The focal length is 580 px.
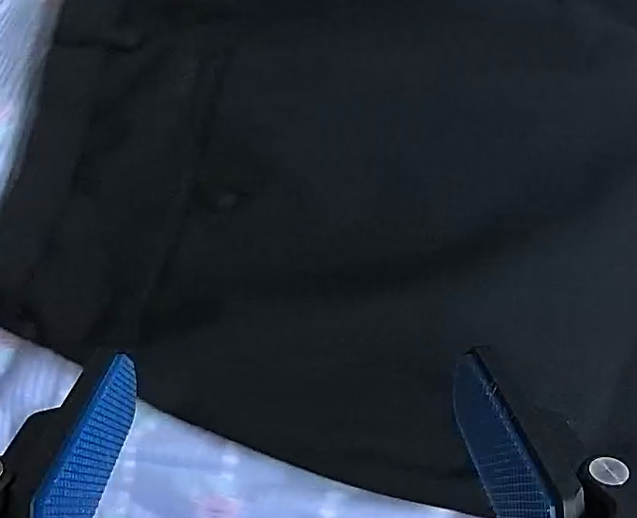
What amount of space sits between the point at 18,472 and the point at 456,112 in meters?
0.24

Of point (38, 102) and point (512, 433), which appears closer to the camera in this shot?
point (512, 433)

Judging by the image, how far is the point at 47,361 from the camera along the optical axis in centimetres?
29.5

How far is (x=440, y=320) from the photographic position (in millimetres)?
242

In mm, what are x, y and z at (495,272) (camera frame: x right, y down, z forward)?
(76, 7, 242)

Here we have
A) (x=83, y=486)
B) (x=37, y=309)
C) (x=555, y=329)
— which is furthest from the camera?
(x=37, y=309)

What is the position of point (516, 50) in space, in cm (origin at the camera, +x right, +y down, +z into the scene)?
(9.8, -10.0, 25.9)

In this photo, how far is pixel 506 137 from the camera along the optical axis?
0.25 meters

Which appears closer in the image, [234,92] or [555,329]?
[555,329]

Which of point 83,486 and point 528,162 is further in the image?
point 528,162

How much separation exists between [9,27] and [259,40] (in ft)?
0.66

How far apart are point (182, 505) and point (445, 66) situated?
251mm

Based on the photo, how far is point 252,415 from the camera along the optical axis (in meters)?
0.25

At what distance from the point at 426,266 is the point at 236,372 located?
3.76 inches

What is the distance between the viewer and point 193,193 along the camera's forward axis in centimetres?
27.5

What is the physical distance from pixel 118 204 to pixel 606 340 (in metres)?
0.24

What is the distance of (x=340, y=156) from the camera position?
264 mm

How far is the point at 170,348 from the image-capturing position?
10.24 inches

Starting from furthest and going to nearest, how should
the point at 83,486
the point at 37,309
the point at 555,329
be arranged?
1. the point at 37,309
2. the point at 555,329
3. the point at 83,486

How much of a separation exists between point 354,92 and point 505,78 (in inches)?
2.91

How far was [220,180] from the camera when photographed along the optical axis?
0.27 m

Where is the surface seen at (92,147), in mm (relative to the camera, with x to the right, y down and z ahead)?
(-121, -58, 290)

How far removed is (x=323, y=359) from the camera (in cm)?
24.8
